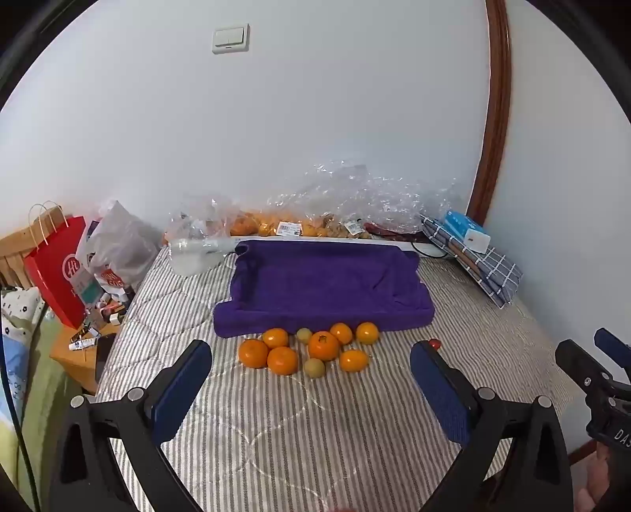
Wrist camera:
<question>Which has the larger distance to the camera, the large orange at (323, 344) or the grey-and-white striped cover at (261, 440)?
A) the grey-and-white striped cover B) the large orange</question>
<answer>B</answer>
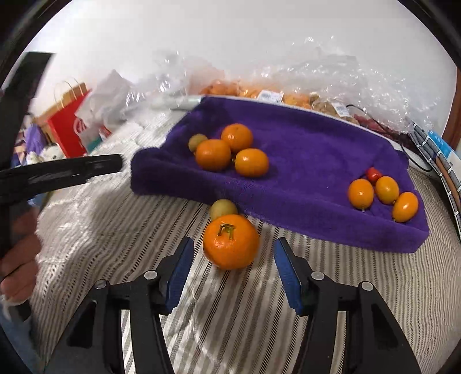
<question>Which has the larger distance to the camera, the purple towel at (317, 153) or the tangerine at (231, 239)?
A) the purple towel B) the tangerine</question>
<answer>A</answer>
